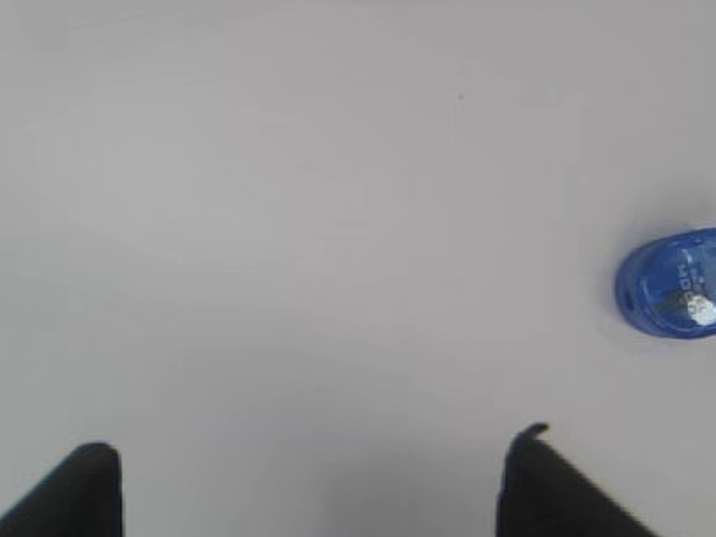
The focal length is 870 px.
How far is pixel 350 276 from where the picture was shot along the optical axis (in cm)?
31.7

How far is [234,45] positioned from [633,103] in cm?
14.8

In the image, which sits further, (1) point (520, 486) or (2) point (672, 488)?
(2) point (672, 488)

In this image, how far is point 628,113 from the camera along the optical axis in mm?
329

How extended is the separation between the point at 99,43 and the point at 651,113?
0.665ft

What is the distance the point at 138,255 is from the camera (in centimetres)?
31.0

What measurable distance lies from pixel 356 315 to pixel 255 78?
9.4 cm

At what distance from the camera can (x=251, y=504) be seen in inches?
12.28

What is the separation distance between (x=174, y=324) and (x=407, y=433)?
94 mm

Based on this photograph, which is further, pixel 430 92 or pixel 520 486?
pixel 430 92

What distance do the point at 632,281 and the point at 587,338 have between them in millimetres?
27

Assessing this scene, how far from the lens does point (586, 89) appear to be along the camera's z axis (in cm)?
32.7

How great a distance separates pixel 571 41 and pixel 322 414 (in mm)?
164

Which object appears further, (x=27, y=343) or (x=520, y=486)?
(x=27, y=343)

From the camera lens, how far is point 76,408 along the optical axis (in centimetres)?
30.7

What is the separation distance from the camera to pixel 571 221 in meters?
0.33

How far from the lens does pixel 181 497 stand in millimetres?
310

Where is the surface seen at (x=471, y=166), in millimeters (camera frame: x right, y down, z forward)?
(41, -37, 323)

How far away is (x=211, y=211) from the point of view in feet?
1.03

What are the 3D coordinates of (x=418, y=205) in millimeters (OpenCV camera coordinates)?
(22, -23, 320)

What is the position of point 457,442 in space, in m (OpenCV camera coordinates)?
(0.036, 0.063, 0.320)
